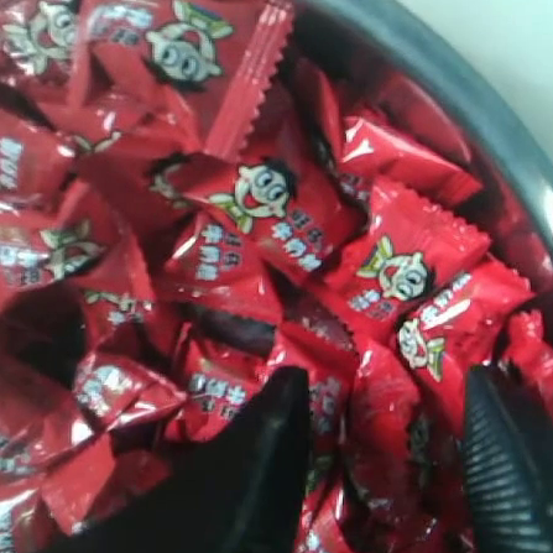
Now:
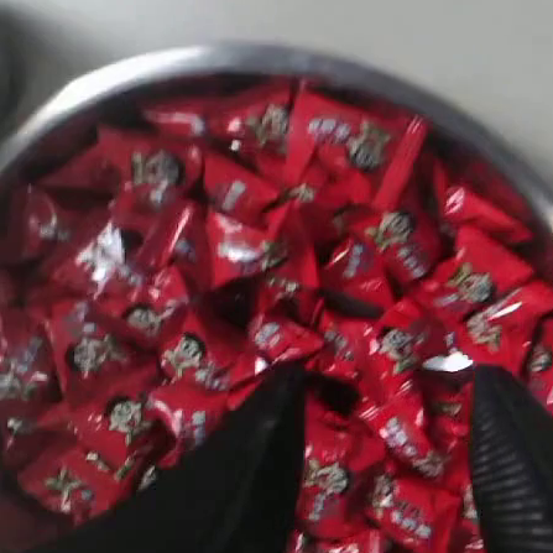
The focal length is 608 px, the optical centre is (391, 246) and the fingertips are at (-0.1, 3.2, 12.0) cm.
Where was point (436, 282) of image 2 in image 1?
[343, 274]
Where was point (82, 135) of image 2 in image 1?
out of view
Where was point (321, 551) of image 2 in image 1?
out of view
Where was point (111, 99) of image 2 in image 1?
out of view
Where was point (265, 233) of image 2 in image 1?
[47, 216]
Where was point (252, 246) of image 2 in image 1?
[31, 241]
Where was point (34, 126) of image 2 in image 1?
out of view
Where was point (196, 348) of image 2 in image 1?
out of view
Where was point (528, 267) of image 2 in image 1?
[481, 238]
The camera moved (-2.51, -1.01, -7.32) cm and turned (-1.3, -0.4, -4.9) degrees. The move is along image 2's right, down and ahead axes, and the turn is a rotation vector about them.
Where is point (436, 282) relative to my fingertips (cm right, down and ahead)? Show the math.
Match in image 1: (343, 274)
Lens distortion: small
Corrected for the turn = (343, 274) rotated by (1.3, 0.4, 4.9) degrees = (346, 256)
Shift in x = 346 - 436 = -90 px
Pixels from centre = 346 - 391 = -45 px
Depth = (focal length · move right - pixels from centre · move ahead) / shift = (608 · (-2.51) - (-45) · (-7.32)) / (-90) = (-1526.08 - 329.4) / (-90) = -1855.48 / (-90) = 20.6 cm
Right of the camera = (x - centre x) · depth / focal length = (436 - 391) · 20.6 / 608 = 1.5 cm
Down from the camera = (y - centre y) · depth / focal length = (282 - 246) · 20.6 / 608 = 1.2 cm
From the fingertips = (right, down, depth) - fingertips = (1.5, 1.2, 20.6) - (-0.1, 3.2, 12.0) = (1.6, -2.0, 8.6) cm
Is that point where the fingertips would close? no
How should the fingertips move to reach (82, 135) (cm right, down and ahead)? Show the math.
Match in image 1: out of view, so can't triangulate
Estimated depth ≈ 19.8 cm
Right of the camera ≈ -9.9 cm
Down from the camera ≈ -3.6 cm
From the fingertips = (right, down, depth) - fingertips = (-9.9, -3.6, 19.8) - (-0.1, 3.2, 12.0) = (-9.8, -6.8, 7.8) cm
Is that point where the fingertips would close? no
